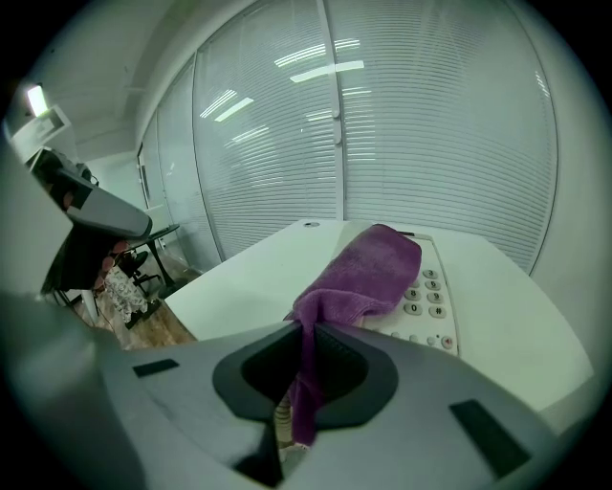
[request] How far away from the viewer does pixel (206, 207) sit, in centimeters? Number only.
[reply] 104.9
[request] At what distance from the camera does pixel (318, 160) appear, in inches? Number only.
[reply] 22.4
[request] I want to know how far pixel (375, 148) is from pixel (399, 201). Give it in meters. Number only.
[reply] 0.228
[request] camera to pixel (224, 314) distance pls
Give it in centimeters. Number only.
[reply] 20.1
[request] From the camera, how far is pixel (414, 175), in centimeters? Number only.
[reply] 44.2
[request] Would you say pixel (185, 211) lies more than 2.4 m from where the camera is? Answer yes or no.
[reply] no
